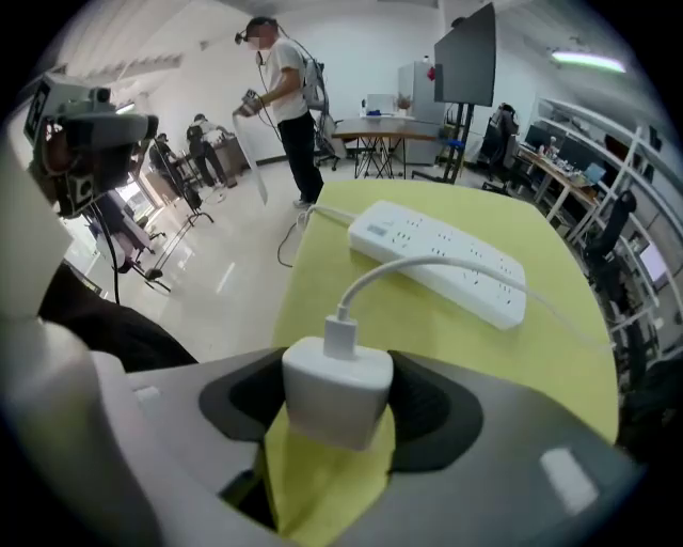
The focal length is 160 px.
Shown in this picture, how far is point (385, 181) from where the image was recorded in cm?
31.8

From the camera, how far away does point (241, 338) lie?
0.912 metres

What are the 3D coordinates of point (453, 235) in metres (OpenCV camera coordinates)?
(0.135, -0.043, 0.168)

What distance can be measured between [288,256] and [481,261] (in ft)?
4.160

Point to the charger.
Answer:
(336,388)

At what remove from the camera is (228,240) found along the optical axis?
1.478 metres

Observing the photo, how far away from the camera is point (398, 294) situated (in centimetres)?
16.7

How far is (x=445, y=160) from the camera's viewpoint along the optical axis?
2.123m

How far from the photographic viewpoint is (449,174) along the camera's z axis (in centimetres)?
193.3

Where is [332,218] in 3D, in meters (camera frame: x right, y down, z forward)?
(-0.013, -0.086, 0.252)

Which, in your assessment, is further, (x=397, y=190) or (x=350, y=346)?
(x=397, y=190)

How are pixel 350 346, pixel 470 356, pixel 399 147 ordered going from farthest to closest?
1. pixel 399 147
2. pixel 470 356
3. pixel 350 346

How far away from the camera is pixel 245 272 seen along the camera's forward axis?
1.212 metres

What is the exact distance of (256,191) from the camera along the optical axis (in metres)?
2.063

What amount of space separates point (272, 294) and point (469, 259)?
1.134 meters

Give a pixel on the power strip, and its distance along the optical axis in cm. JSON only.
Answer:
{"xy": [450, 280], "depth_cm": 13.8}

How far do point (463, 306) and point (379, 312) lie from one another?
91mm

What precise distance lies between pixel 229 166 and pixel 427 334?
365.6cm
